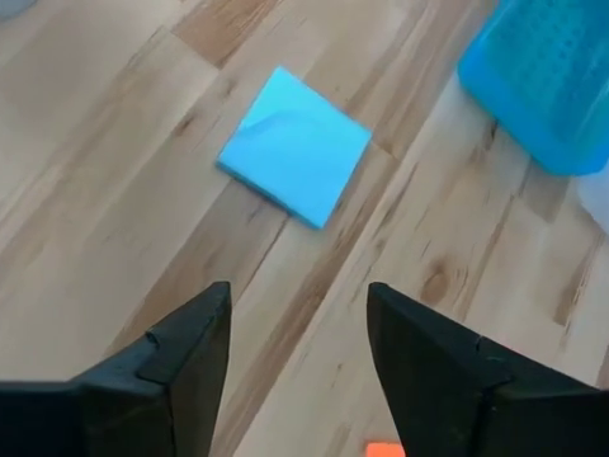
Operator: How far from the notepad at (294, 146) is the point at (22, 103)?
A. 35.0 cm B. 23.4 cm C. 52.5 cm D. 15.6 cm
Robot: D
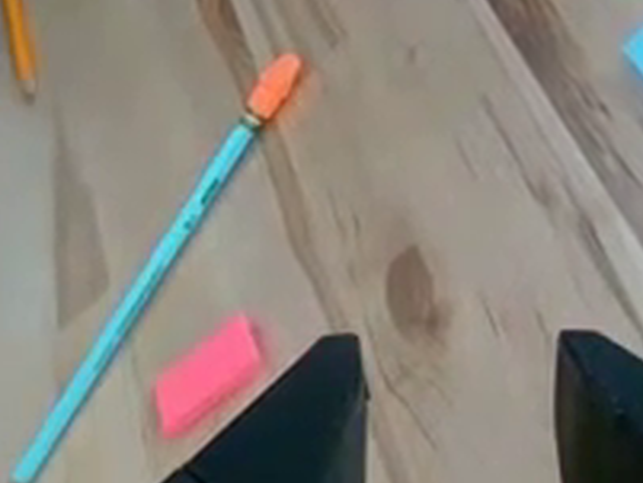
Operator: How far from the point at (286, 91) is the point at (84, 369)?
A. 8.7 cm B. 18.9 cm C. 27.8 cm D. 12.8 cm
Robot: D
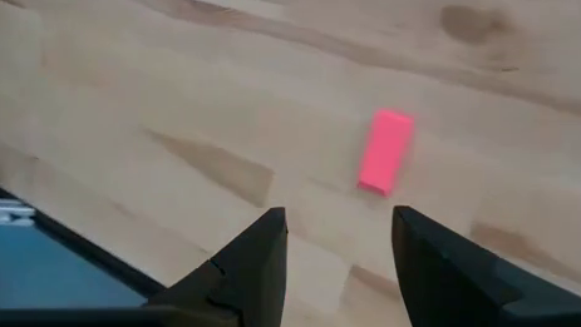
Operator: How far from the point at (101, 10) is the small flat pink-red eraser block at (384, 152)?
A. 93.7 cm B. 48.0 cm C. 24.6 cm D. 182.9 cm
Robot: C
